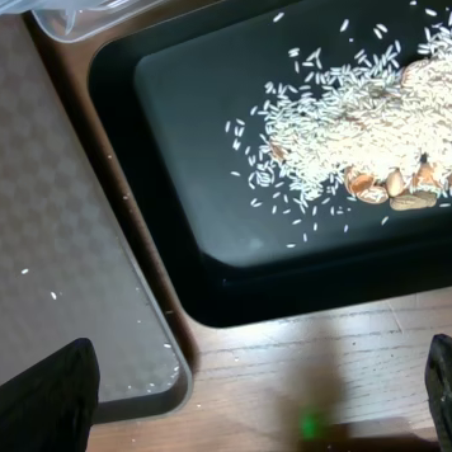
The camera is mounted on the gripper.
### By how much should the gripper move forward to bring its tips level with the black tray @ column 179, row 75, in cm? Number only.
19.5

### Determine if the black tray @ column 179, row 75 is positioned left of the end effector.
yes

